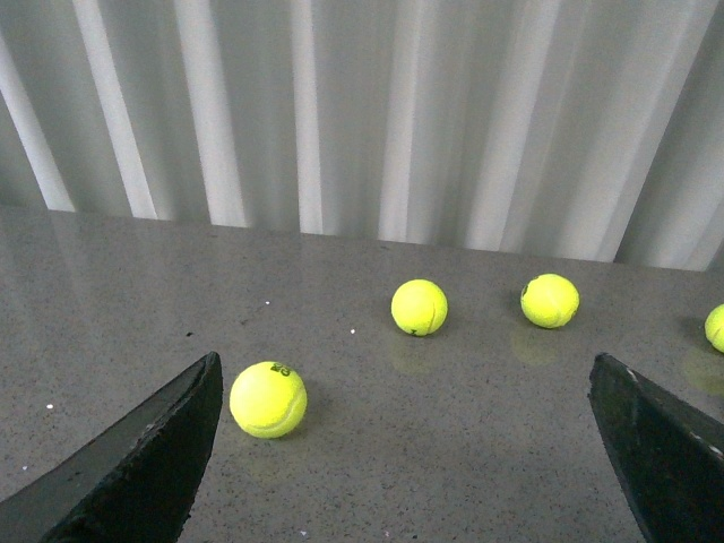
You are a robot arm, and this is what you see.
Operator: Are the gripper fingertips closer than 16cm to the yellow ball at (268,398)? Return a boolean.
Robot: False
